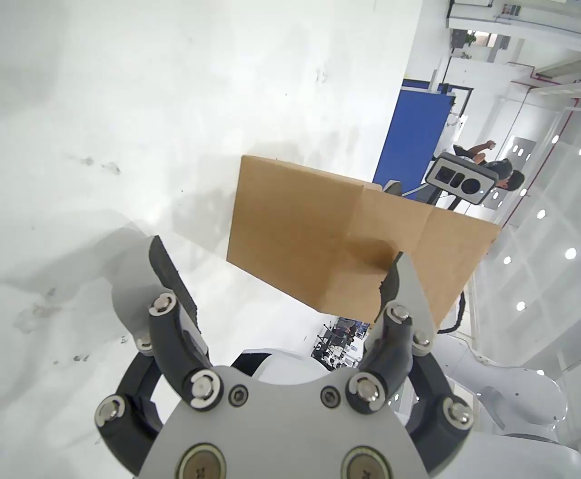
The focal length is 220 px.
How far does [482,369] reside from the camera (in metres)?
0.432

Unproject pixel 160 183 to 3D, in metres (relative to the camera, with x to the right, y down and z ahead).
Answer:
(-0.058, -0.029, 0.101)

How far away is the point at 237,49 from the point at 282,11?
0.047 metres

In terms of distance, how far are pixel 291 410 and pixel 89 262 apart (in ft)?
0.316

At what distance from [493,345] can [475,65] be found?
6.749m

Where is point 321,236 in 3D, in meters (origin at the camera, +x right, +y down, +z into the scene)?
(0.022, -0.006, 0.126)

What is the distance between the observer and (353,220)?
117 millimetres

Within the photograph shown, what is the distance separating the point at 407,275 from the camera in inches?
4.13

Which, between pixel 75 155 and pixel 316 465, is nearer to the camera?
pixel 316 465

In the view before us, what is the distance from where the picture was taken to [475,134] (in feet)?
16.667

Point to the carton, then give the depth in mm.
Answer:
[291,227], 134 mm

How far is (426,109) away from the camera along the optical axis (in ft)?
2.801

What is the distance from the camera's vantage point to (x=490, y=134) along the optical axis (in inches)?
196.21

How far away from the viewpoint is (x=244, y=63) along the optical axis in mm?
115

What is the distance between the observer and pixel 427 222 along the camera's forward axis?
120 mm

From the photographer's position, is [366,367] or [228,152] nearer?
[366,367]

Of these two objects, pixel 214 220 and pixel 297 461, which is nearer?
pixel 297 461

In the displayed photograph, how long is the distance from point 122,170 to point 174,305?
0.059 meters
